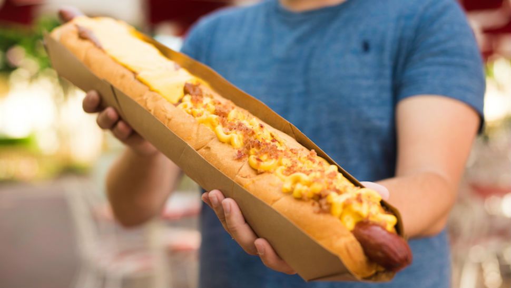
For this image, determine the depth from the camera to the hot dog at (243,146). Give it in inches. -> About 29.1 inches.
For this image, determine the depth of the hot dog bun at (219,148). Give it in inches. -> About 29.4 inches.
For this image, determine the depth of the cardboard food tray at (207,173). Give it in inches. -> About 27.9 inches.
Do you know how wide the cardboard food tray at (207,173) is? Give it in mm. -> About 108 millimetres.
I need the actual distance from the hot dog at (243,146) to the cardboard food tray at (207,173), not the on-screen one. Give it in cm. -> About 5.6 centimetres.
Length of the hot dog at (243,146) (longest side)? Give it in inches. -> About 17.9 inches.
